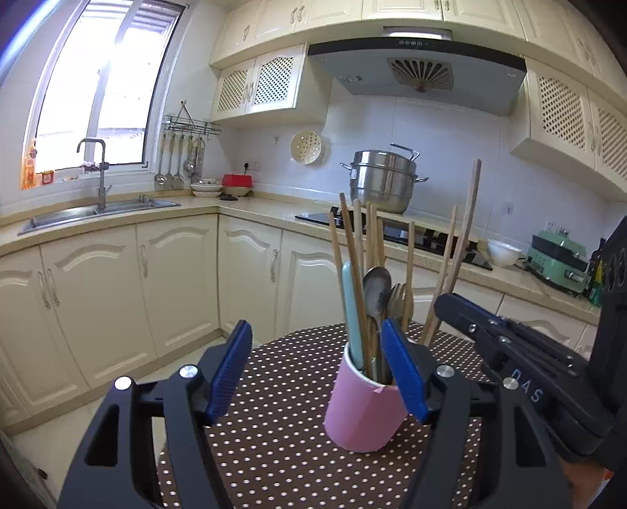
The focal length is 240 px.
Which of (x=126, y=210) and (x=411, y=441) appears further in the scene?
(x=126, y=210)

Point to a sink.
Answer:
[93, 212]

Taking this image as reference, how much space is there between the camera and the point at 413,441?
200mm

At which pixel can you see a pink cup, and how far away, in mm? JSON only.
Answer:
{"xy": [363, 411], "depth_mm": 169}

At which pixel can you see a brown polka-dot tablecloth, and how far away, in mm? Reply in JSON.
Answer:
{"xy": [274, 450], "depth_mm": 181}

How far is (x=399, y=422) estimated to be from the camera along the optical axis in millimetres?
180

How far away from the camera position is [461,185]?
3.344 feet

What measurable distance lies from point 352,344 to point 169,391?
0.526 ft

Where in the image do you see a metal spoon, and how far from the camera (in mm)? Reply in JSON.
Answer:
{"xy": [376, 290], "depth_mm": 216}

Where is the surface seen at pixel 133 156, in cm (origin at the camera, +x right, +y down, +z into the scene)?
(-116.3, -67.3, 110.6)

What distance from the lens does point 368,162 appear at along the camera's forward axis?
2.935 feet

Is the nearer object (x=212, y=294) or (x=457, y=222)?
(x=457, y=222)

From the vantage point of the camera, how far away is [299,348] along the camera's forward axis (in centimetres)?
34.8

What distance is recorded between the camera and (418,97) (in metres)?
0.999

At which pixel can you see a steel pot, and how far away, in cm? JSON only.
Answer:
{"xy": [382, 184], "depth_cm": 90.2}

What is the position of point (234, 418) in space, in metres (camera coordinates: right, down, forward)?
(-0.087, 0.169, 0.210)

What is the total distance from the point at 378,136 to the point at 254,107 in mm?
743

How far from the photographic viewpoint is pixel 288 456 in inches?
6.99

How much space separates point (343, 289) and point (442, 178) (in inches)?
45.62

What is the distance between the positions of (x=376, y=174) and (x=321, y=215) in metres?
0.307

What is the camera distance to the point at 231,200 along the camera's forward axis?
53.26 inches

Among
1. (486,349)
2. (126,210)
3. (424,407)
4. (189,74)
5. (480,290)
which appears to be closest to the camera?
(424,407)
